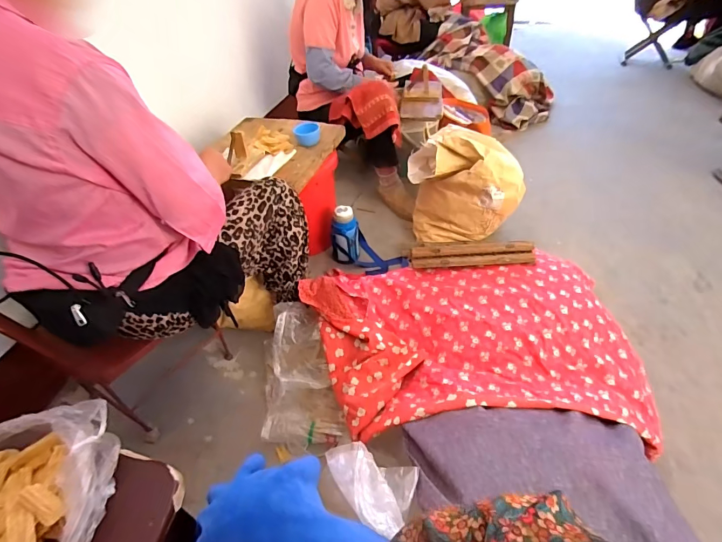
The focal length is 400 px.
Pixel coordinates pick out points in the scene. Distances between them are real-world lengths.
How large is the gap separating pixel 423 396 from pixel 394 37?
2446 mm

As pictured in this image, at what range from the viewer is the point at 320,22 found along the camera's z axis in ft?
4.65

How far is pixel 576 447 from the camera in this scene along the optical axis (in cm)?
64.1

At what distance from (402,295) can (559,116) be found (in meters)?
1.83

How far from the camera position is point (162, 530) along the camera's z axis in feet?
1.50

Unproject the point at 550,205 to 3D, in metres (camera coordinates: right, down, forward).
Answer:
(0.699, -0.241, 1.457)

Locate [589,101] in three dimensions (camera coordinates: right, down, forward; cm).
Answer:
(136.9, -101.4, 237.2)

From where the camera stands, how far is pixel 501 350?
2.850 feet

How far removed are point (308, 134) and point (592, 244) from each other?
1.05m

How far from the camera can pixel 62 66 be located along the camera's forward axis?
1.678 feet

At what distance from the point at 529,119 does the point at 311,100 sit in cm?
120.9

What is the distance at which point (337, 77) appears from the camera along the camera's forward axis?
1.55m

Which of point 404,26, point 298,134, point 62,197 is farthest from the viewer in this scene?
point 404,26

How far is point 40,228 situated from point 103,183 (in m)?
0.14

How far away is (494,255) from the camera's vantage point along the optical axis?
103.2 cm

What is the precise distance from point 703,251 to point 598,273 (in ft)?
1.32

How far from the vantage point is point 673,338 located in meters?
1.14

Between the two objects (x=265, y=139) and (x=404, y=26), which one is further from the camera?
(x=404, y=26)

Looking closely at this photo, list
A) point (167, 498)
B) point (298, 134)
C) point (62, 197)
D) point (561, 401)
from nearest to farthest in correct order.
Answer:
point (167, 498) → point (62, 197) → point (561, 401) → point (298, 134)

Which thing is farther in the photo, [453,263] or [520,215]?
[520,215]

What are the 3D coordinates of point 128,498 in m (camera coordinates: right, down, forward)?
(-0.287, 0.280, 0.487)

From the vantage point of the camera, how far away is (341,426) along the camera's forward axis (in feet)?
3.01
